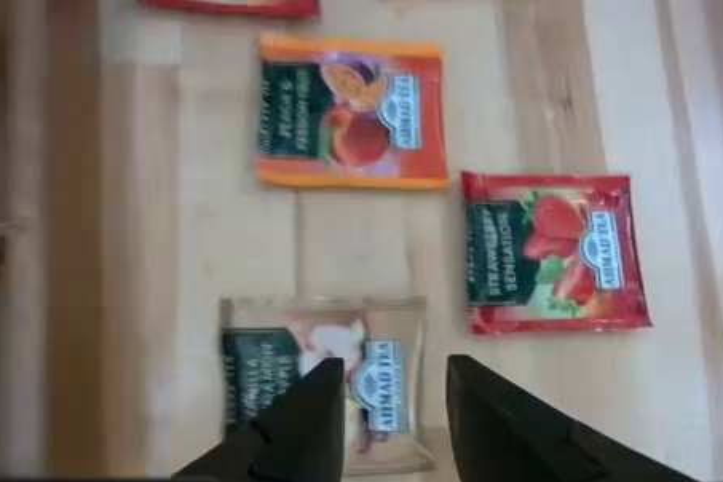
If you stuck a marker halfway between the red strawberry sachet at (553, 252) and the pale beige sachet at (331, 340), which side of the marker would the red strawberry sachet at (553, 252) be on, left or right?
right

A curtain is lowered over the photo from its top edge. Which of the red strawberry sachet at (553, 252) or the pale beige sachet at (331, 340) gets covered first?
the red strawberry sachet

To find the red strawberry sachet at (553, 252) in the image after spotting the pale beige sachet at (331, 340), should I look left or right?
right

